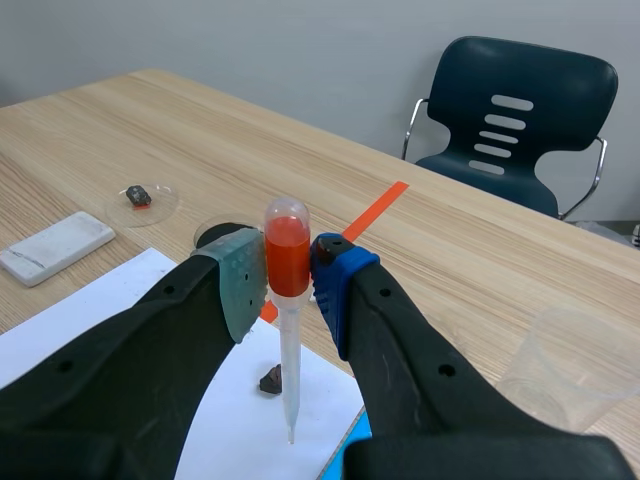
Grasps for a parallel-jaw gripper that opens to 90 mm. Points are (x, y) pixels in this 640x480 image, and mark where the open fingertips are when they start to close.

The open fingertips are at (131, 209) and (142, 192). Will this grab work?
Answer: Yes

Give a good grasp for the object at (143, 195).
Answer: [[125, 215], [152, 188]]

